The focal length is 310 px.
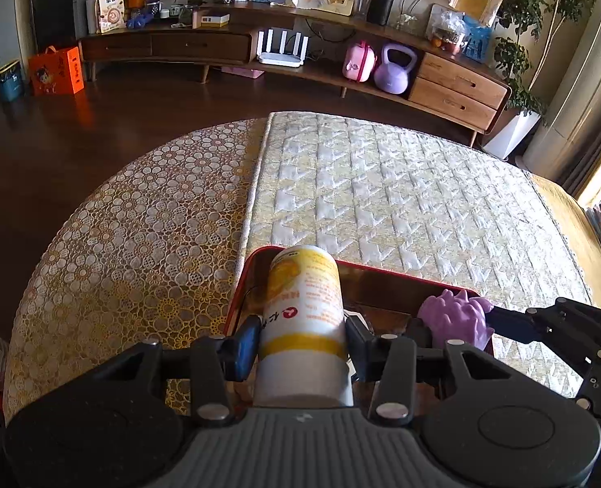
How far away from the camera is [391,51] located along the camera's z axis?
4.208 feet

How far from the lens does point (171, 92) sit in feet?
4.640

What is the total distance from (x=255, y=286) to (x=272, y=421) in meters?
0.169

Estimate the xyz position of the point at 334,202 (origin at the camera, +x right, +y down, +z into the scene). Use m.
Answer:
(0.037, -0.045, 0.333)

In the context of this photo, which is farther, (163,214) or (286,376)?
(163,214)

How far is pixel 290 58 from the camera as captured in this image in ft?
4.691

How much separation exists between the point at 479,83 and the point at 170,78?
1729mm

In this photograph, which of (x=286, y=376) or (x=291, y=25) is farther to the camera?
(x=291, y=25)

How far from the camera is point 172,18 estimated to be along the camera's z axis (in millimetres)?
1299

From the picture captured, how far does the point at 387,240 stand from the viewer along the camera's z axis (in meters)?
0.311

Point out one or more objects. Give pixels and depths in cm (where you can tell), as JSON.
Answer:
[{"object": "red tin", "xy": [386, 287], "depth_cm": 22.2}, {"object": "lace-covered table", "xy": [135, 238]}, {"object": "toy", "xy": [455, 318], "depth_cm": 15.3}]

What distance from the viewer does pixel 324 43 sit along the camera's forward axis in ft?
4.900

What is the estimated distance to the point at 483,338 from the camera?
15.1 cm

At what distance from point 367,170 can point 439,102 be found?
133.7 cm

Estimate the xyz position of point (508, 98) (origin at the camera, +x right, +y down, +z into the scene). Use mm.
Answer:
(1102, -778, 1211)

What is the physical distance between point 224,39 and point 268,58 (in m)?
0.258

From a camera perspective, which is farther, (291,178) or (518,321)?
(291,178)

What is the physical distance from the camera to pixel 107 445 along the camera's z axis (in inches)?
1.65
